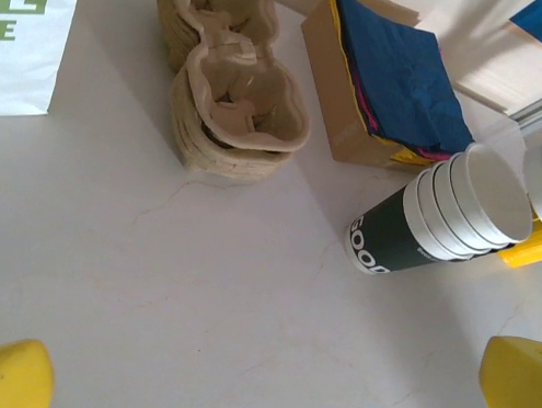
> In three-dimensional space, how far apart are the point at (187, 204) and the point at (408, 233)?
Approximately 7.8 inches.
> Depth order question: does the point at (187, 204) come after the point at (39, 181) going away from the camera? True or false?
True.
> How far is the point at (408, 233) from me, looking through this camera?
Approximately 15.2 inches.
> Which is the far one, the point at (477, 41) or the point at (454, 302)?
The point at (477, 41).
